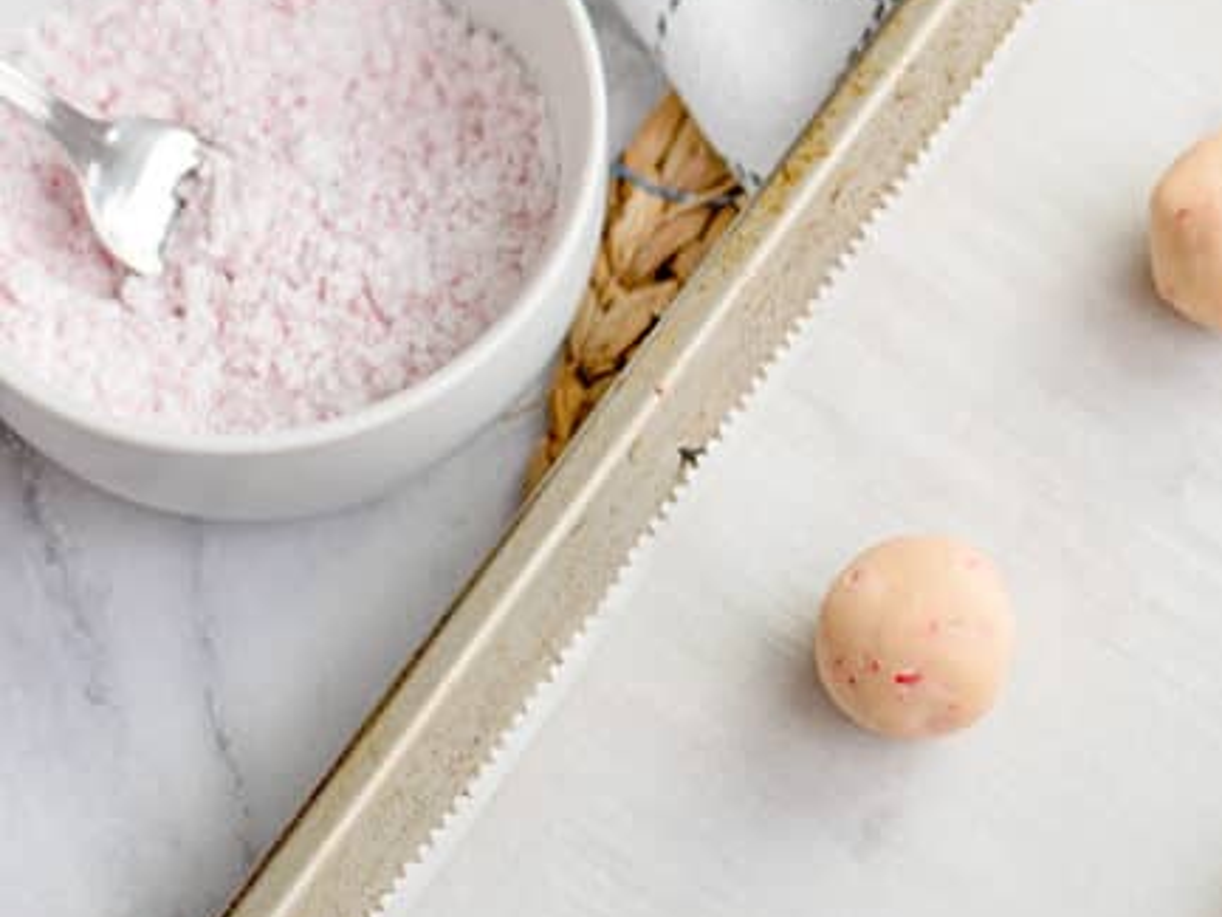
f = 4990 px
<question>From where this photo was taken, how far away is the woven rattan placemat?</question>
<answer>33.7 inches</answer>
